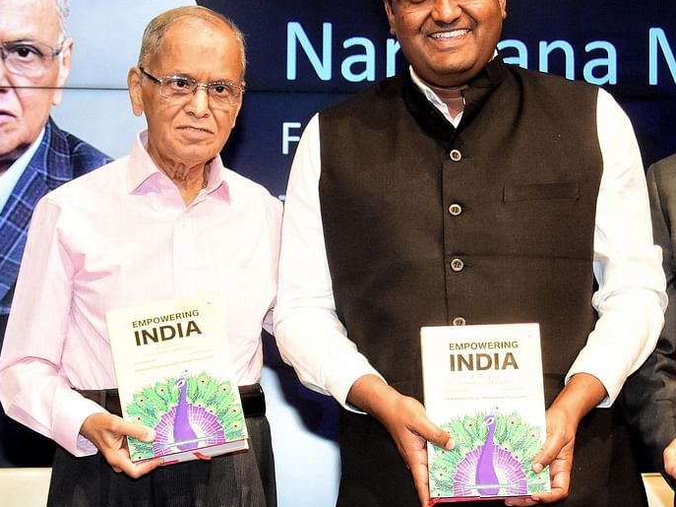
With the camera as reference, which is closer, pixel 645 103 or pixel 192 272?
pixel 192 272

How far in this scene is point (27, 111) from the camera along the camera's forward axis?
463 cm

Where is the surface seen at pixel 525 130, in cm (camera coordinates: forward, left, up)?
(222, -38, 25)

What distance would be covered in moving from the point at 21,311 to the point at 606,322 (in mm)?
1224

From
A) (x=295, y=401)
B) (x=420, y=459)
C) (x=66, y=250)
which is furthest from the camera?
(x=295, y=401)

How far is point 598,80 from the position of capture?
4767 millimetres

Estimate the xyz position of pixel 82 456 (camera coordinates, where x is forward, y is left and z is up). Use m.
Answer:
(2.26, 0.53, -0.42)

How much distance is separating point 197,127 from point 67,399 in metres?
0.64

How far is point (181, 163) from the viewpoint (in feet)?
7.98

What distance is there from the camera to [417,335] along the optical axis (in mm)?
2127

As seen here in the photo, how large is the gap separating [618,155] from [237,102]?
32.7 inches

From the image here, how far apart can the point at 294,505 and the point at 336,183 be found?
2147 millimetres

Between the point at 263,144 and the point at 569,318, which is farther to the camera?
the point at 263,144

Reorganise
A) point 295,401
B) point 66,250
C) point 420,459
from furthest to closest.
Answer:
point 295,401 → point 66,250 → point 420,459

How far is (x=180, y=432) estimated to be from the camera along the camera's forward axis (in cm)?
215

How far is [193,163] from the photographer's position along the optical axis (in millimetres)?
2409

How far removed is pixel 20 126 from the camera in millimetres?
4622

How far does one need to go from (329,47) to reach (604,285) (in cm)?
271

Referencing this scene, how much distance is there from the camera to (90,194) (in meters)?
2.40

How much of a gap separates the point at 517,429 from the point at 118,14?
3.26 meters

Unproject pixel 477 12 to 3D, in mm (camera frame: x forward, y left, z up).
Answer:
(2229, -284, 491)

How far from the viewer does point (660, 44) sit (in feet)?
15.7

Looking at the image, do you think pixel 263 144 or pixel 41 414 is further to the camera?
pixel 263 144
